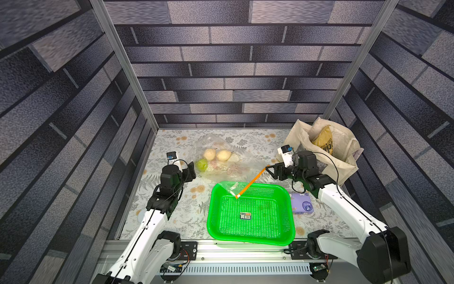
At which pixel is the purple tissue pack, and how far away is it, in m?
(302, 203), 0.828 m
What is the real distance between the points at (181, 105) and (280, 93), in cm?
63.6
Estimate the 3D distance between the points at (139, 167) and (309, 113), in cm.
118.0
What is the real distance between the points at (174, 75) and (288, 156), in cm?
74.5
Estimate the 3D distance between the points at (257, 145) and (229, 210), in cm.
46.4
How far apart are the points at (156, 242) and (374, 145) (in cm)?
101.9
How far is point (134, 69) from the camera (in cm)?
93.1
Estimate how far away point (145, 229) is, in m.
0.486
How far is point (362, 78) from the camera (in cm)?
87.4
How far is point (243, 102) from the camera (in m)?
1.118
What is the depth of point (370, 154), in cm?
82.0
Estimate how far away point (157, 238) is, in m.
0.653
